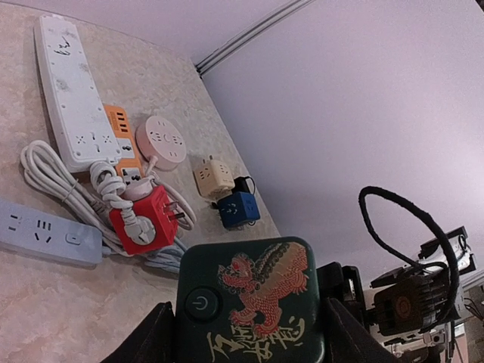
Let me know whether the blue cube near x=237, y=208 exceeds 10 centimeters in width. No
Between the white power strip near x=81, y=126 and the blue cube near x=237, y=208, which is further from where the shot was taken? blue cube
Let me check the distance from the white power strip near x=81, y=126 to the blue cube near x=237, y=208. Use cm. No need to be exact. 33
